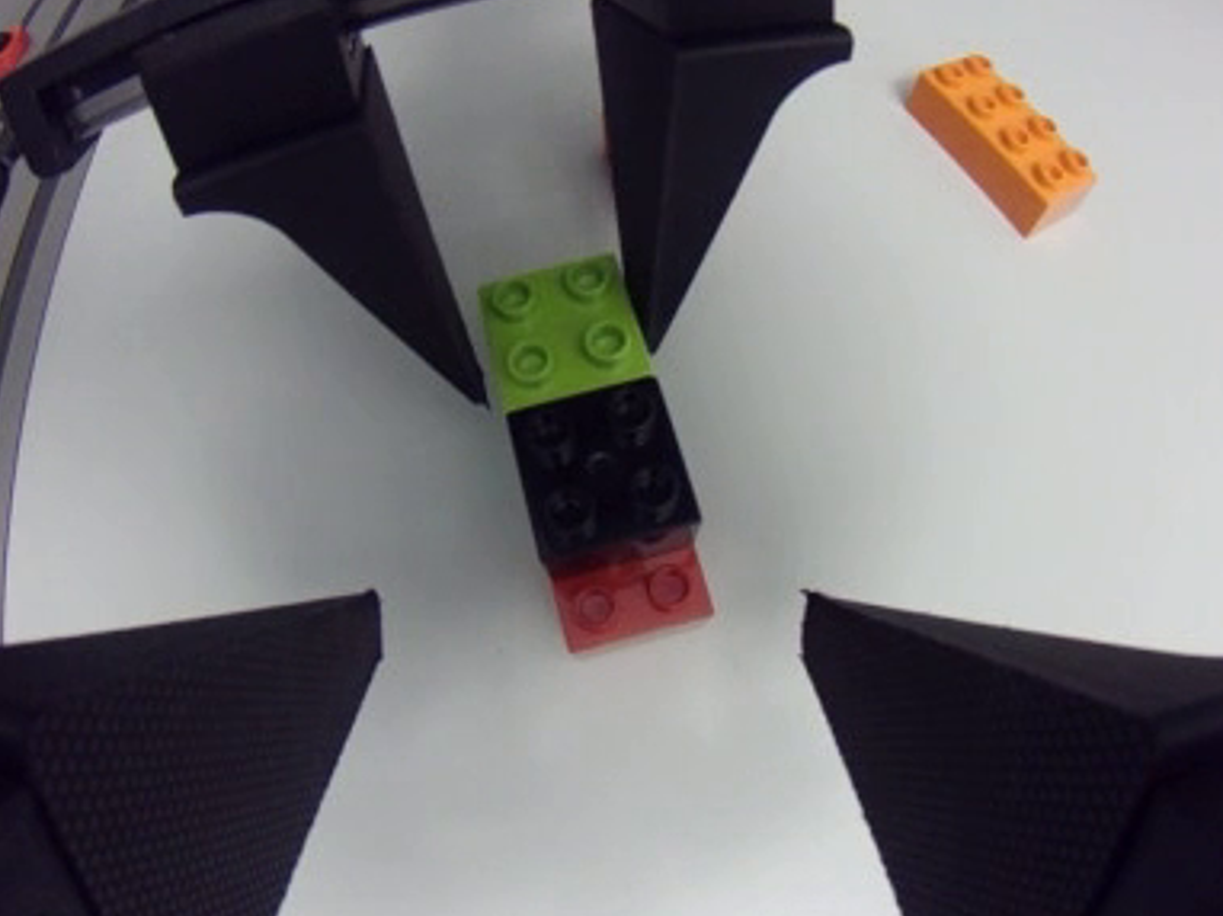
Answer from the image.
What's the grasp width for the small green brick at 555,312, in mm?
My estimate is 30 mm.

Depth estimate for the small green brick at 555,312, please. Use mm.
It's roughly 151 mm from the lens.

